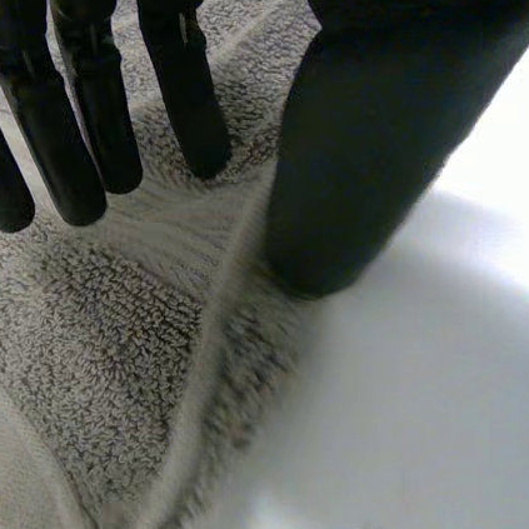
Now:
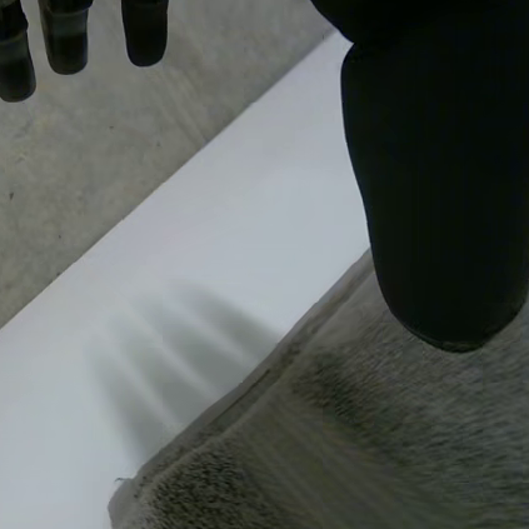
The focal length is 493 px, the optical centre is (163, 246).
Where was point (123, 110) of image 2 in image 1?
out of view
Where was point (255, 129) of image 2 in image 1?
out of view
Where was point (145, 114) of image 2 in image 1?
out of view
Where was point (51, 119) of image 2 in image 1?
out of view
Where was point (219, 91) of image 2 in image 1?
out of view
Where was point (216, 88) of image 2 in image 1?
out of view
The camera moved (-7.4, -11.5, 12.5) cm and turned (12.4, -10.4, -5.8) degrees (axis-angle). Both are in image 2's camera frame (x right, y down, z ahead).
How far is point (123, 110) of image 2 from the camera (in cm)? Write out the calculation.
In image 1: out of view, so can't triangulate
Depth by eye ≈ 53.9 cm
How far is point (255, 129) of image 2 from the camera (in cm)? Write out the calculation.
In image 1: out of view, so can't triangulate
Depth by eye ≈ 53.2 cm
